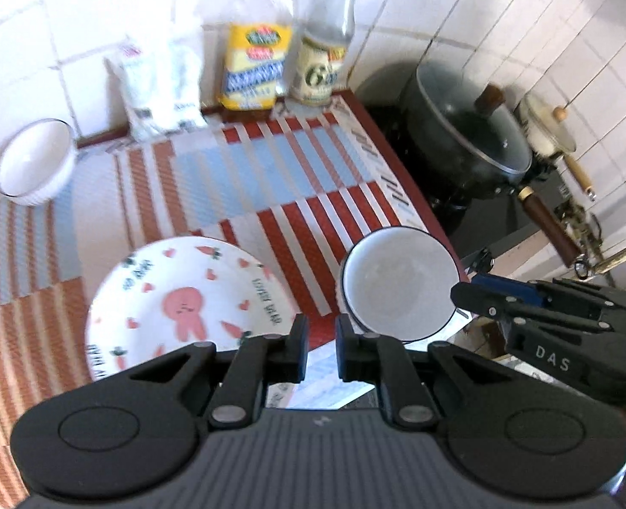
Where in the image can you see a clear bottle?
[321,57]

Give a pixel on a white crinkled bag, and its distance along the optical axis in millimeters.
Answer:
(159,95), 321 millimeters

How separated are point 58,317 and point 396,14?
2.034ft

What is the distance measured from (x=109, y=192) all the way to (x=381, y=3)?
46.2 centimetres

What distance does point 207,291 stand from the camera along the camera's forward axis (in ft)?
0.984

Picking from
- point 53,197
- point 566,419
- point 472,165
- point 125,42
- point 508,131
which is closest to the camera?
point 566,419

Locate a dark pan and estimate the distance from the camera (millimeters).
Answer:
(466, 129), 419 millimeters

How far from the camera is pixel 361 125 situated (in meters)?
0.484

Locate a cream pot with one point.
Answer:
(547, 125)

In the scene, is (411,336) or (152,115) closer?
(411,336)

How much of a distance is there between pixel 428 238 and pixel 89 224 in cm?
38.1

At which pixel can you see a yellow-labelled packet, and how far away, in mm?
[253, 69], 334 mm

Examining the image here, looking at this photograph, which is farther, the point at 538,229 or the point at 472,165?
the point at 538,229

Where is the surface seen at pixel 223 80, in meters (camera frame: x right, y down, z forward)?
(-0.115, -0.219, 0.349)

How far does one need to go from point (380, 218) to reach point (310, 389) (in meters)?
0.237

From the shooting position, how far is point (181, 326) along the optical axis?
281 mm

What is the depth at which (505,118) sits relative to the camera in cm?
45.3

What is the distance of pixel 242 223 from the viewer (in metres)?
0.363

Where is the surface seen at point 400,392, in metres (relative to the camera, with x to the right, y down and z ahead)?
(0.020, 0.032, 0.067)

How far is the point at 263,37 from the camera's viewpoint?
0.293 metres

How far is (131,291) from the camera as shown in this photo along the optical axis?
0.880ft

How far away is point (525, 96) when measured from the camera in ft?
2.032
